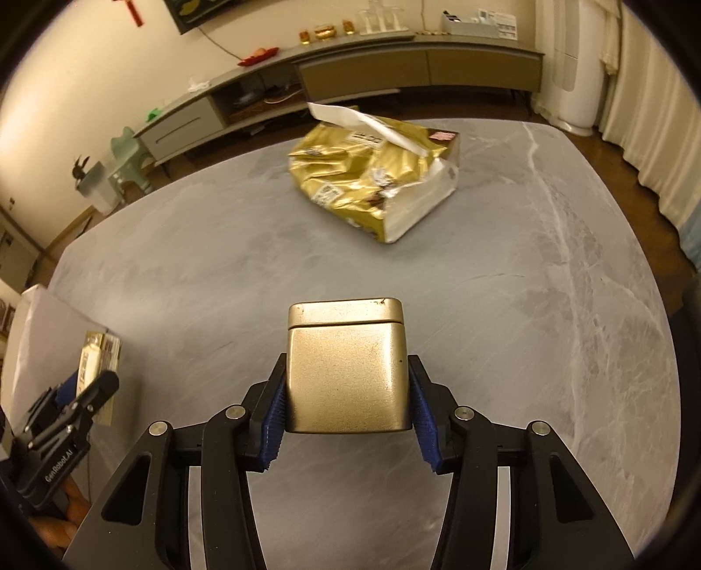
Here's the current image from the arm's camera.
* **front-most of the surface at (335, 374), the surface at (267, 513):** the surface at (335, 374)
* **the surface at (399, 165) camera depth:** 6.9 inches
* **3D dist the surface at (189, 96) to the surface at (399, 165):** 63.6 inches
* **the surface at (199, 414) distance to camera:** 6.7 inches
